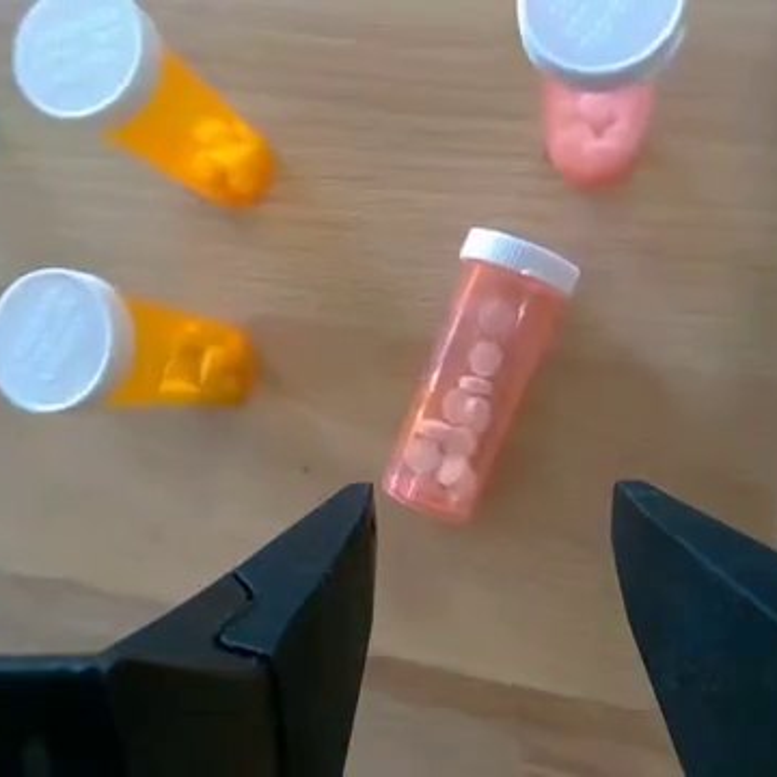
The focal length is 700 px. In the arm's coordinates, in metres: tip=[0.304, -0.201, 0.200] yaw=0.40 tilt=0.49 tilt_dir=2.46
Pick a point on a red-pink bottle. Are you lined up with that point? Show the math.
Red-pink bottle: pixel (475, 378)
Going straight down, the gripper lands at: (545, 483)
Gap right in the image ~ -0.015 m
Gap up in the image ~ 0.025 m
Image right, in the arm's axes = (cos(yaw), sin(yaw)) = (cos(0.40), sin(0.40)) = (0.921, 0.389)
Image up, in the arm's axes = (-sin(yaw), cos(yaw)) = (-0.389, 0.921)
Move = gap right * image right + gap up * image up = -0.015 * (0.921, 0.389) + 0.025 * (-0.389, 0.921) = (-0.024, 0.017) m
Goal = tip + move = (0.304, -0.201) + (-0.024, 0.017) = (0.280, -0.184) m
Distance to move = sqrt((-0.024)**2 + 0.017**2) = 0.029 m
Lined up (within 0.02 m)? 0.029 >= 0.02, so no
